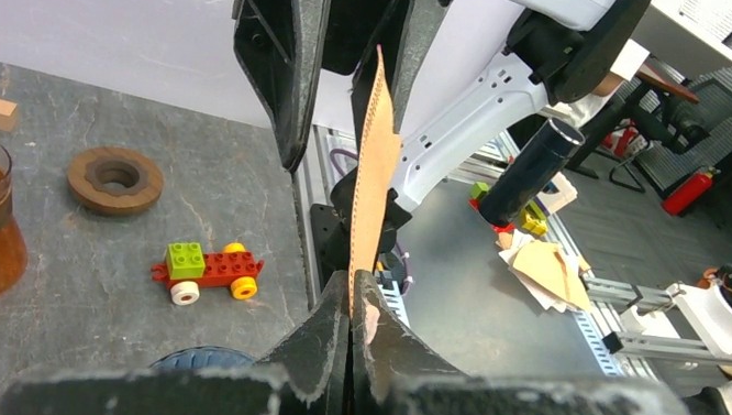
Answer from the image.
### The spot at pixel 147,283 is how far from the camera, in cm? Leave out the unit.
49.2

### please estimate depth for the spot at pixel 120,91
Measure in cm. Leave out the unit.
68.0

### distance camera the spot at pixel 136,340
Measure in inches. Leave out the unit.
17.5

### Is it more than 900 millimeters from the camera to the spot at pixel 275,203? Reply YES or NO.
NO.

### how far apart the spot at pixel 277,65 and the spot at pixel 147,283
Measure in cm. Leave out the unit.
37.2

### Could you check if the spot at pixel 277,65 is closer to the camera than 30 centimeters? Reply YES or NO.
YES.

